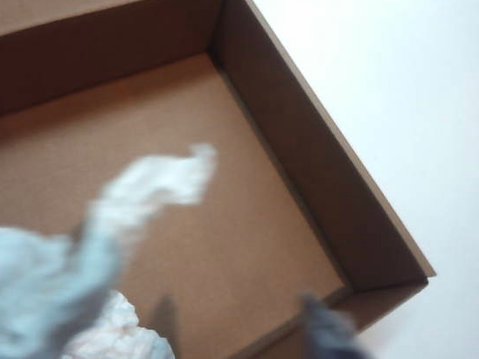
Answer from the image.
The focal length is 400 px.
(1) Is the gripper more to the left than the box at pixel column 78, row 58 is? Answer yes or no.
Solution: No
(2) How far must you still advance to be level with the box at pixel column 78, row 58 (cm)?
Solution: 15.2 cm
